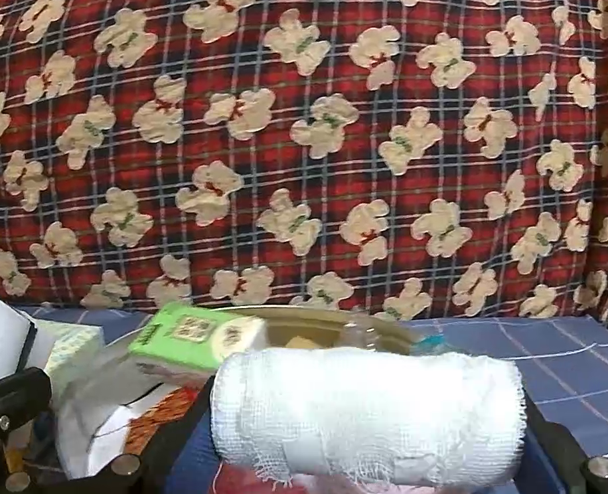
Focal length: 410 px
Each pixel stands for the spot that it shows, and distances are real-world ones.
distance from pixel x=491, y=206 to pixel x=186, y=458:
48.2cm
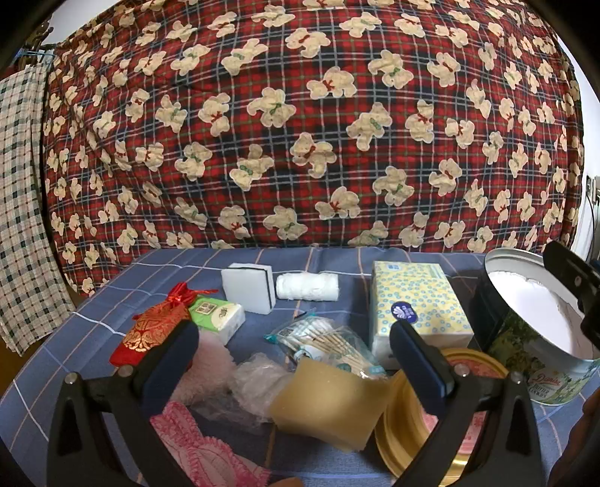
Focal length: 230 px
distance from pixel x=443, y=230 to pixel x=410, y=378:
41.4cm
